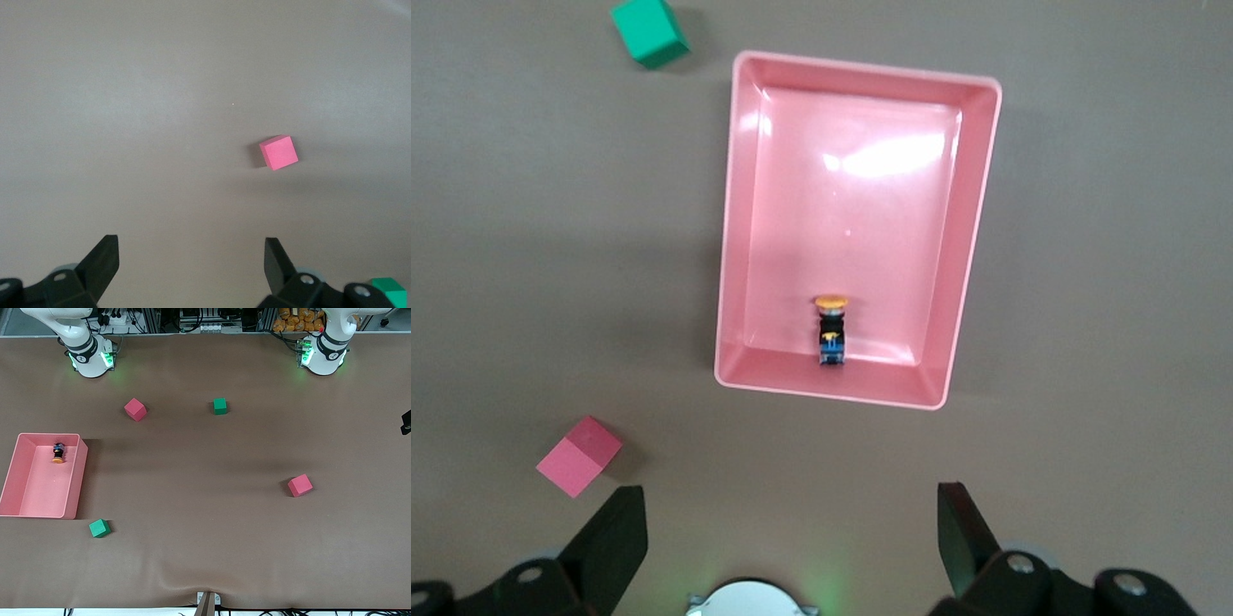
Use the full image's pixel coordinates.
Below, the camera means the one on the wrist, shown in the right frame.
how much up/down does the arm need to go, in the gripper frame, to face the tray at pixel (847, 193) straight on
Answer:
Up by 0.144 m
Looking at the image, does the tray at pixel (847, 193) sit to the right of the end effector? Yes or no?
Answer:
Yes
